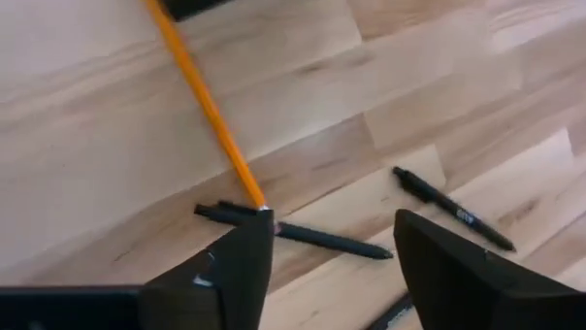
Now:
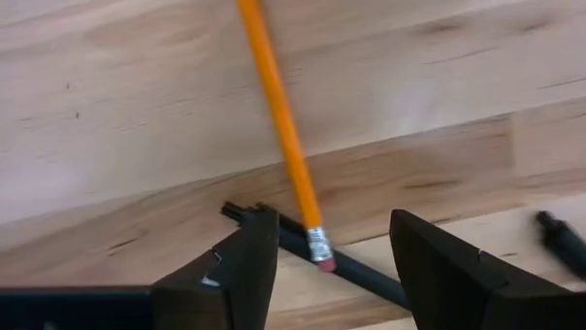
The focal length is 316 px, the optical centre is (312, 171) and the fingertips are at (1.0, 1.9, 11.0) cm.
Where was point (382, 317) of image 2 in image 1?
[320, 261]
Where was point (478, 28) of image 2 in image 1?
[332, 67]
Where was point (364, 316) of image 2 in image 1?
[307, 264]
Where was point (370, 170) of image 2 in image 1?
[289, 162]
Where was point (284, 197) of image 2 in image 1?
[237, 192]
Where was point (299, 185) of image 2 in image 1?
[246, 181]
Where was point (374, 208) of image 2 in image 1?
[298, 187]
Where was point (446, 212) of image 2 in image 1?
[342, 179]
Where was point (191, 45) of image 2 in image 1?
[149, 101]
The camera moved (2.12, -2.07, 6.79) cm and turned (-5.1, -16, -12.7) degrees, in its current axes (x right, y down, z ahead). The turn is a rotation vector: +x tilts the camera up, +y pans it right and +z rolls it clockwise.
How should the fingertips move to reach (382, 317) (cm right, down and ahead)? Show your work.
Match in image 1: (320, 261)
Lens distortion: small
Without the rotation = (320, 261) rotated by (5.1, 16, 12.7) degrees = (392, 244)
Parallax in y = 244 − 317 = -73 px
Pixels from centre = 244 − 171 = 73 px
Depth = (focal length × move down − pixels from centre × move ahead) / parallax = (316 × (-2.07) − 73 × 6.79) / (-73) = (-654.12 − 495.67) / (-73) = -1149.79 / (-73) = 15.8 cm
Right of the camera = (x − centre x) × depth / focal length = (382 − 312) × 15.8 / 316 = 3.5 cm
Down from the camera = (y − centre y) × depth / focal length = (317 − 171) × 15.8 / 316 = 7.3 cm
Offset = (right, down, depth) − fingertips = (3.5, 7.3, 15.8) − (1.0, 1.9, 11.0) = (2.5, 5.4, 4.8) cm
Would closing now pinch that exact spot? no
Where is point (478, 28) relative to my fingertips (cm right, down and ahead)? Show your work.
Match in image 1: (332, 67)
Lens distortion: small
Without the rotation = (332, 67) rotated by (5.1, 16, 12.7) degrees = (455, 44)
Parallax in x = 455 − 478 = -23 px
Pixels from centre = 455 − 312 = 143 px
Depth = (focal length × move right − pixels from centre × move ahead) / parallax = (316 × 2.12 − 143 × 6.79) / (-23) = (669.92 − 970.97) / (-23) = -301.05 / (-23) = 13.1 cm
Right of the camera = (x − centre x) × depth / focal length = (478 − 312) × 13.1 / 316 = 6.9 cm
Down from the camera = (y − centre y) × depth / focal length = (28 − 171) × 13.1 / 316 = -5.9 cm
Offset = (right, down, depth) − fingertips = (6.9, -5.9, 13.1) − (1.0, 1.9, 11.0) = (5.9, -7.8, 2.1) cm
Would closing now pinch that exact spot? no
